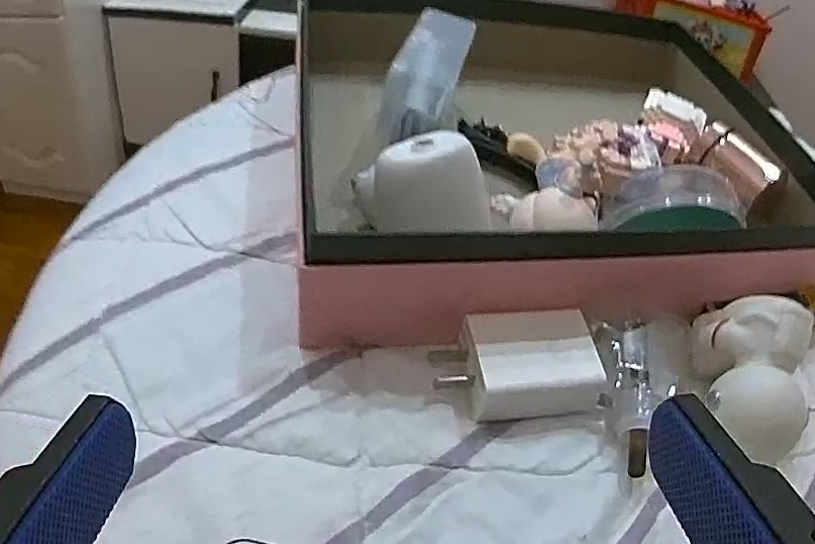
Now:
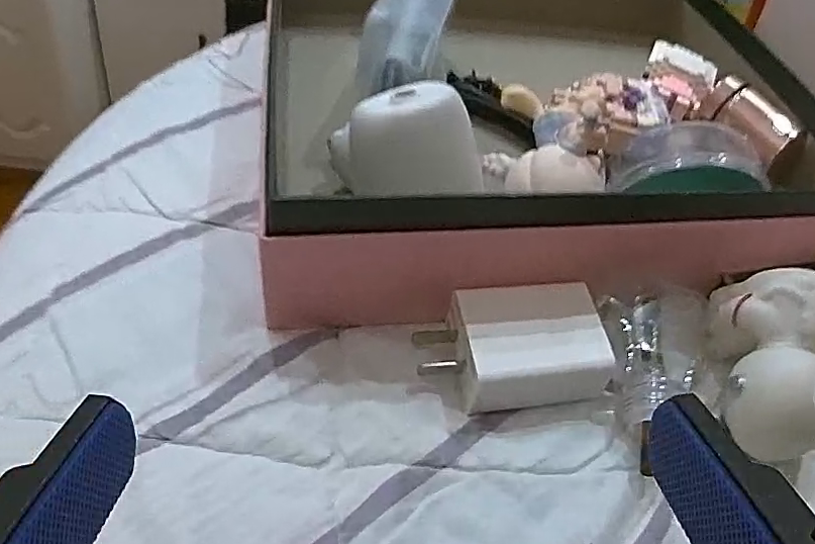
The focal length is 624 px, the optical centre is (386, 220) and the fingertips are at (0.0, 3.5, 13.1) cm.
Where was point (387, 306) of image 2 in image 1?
[406, 329]
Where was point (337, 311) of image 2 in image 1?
[362, 333]
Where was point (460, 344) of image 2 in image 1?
[470, 362]
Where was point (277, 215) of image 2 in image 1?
[314, 247]
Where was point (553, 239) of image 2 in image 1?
[554, 270]
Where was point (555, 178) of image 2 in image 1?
[555, 218]
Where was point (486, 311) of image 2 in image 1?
[493, 333]
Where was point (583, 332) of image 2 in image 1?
[578, 352]
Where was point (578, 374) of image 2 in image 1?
[574, 389]
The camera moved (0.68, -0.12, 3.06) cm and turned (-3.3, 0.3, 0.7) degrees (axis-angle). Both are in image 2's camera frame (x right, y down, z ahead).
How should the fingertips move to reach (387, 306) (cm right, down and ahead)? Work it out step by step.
Same point in image 1: (406, 329)
Lens distortion: small
Corrected for the turn = (406, 329) rotated by (3.3, -0.3, -0.7) degrees = (404, 292)
Disparity in x = 404 - 387 = 17 px
Pixels from centre = 404 - 386 = 18 px
Depth = (focal length * move right - pixels from centre * move ahead) / disparity = (624 * 0.68 - 18 * 3.06) / 17 = (424.32 - 55.08) / 17 = 369.24 / 17 = 21.7 cm
Right of the camera = (x - centre x) * depth / focal length = (387 - 386) * 21.7 / 624 = 0.0 cm
Down from the camera = (y - centre y) * depth / focal length = (306 - 220) * 21.7 / 624 = 3.0 cm
From the fingertips = (right, down, depth) - fingertips = (0.0, 3.0, 21.7) - (0.0, 3.5, 13.1) = (0.0, -0.5, 8.6) cm
If I closed now, would that point be between the fingertips? no
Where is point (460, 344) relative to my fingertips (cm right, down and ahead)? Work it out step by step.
Same point in image 1: (470, 362)
Lens distortion: small
Corrected for the turn = (470, 362) rotated by (3.3, -0.3, -0.7) degrees = (467, 324)
Disparity in y = 324 - 344 = -20 px
Pixels from centre = 324 - 220 = 104 px
Depth = (focal length * move down - pixels from centre * move ahead) / disparity = (624 * (-0.12) - 104 * 3.06) / (-20) = (-74.88 - 318.24) / (-20) = -393.12 / (-20) = 19.7 cm
Right of the camera = (x - centre x) * depth / focal length = (460 - 386) * 19.7 / 624 = 2.3 cm
Down from the camera = (y - centre y) * depth / focal length = (344 - 220) * 19.7 / 624 = 3.9 cm
From the fingertips = (right, down, depth) - fingertips = (2.3, 3.9, 19.7) - (0.0, 3.5, 13.1) = (2.3, 0.4, 6.6) cm
If I closed now, would that point be between the fingertips? no
